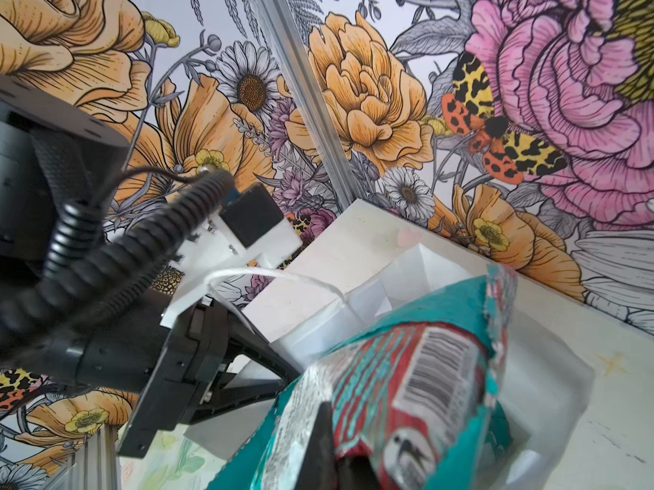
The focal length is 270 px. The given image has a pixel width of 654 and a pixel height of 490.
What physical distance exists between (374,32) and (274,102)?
0.227m

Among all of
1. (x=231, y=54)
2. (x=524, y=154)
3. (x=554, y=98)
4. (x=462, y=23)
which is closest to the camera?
(x=554, y=98)

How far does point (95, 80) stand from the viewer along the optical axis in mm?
379

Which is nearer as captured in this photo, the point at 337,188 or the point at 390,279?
the point at 390,279

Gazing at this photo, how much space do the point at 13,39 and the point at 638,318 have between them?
0.786 m

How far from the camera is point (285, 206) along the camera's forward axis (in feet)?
2.009

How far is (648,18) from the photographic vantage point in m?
0.179

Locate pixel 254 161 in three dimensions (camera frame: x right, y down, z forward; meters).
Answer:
(-0.137, -0.147, 0.537)

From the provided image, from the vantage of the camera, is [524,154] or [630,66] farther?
[524,154]

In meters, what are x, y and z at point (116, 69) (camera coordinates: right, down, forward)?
(-0.281, -0.218, 0.386)

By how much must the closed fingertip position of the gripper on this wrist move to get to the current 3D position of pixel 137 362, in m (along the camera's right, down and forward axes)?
(-0.111, 0.008, 0.063)

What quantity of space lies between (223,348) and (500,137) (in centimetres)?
34.0

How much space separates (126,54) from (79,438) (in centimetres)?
64.8

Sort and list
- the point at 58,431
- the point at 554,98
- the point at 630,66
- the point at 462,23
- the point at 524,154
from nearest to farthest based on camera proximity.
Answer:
1. the point at 630,66
2. the point at 554,98
3. the point at 462,23
4. the point at 524,154
5. the point at 58,431

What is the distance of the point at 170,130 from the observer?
444mm

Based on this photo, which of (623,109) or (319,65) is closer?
(623,109)

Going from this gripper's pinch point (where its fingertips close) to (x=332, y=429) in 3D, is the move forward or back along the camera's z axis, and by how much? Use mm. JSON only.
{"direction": "back", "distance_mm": 20}

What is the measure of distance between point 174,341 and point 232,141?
425mm

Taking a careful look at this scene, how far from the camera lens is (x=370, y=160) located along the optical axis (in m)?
0.548

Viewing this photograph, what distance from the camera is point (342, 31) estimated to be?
1.271 feet

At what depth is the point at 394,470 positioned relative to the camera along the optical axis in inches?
2.32

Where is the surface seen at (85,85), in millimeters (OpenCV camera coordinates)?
(-312, -193, 375)

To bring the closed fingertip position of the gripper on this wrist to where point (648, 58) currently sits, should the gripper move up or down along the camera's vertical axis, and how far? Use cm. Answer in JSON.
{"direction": "up", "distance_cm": 17.6}

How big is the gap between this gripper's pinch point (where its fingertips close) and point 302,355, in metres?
0.119

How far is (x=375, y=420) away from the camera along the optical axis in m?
0.067

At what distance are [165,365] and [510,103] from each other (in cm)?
35.7

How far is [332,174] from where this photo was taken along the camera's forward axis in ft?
2.078
